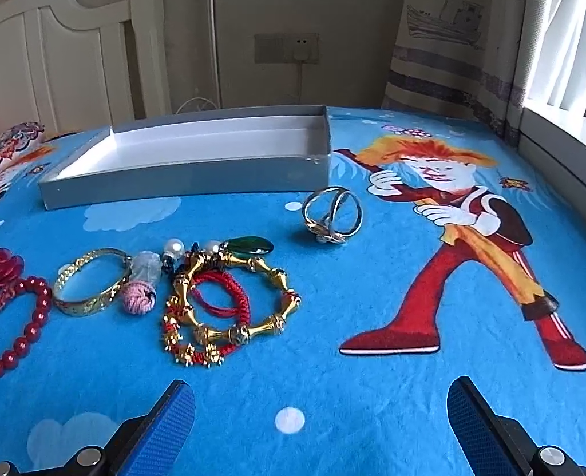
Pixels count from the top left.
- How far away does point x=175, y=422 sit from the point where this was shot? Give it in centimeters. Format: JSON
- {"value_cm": 9.3}
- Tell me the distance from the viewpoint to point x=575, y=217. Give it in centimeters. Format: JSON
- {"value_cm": 26.9}
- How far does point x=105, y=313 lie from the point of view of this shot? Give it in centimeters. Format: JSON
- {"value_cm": 19.0}
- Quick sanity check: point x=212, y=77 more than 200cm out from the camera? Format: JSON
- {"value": false}
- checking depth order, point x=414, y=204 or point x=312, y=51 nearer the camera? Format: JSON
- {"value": "point x=414, y=204"}
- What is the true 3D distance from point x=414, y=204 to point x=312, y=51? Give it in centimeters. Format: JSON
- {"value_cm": 80.2}
